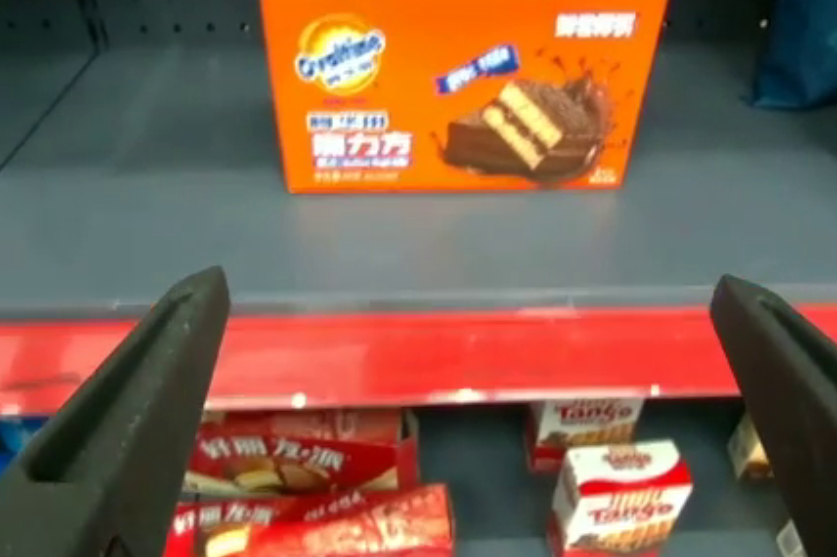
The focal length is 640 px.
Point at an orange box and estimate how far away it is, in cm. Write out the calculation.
Position in the image: (460, 67)
Opposite edges: (270, 76), (648, 76)
Span in pixels = 648 - 270 = 378 px
True span ≈ 17.5 cm
Depth = focal length × true span / span in pixels = 640 × 17.5 / 378 = 29.6 cm
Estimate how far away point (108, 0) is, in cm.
47.5
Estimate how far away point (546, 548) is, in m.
0.614
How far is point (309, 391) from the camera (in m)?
0.284
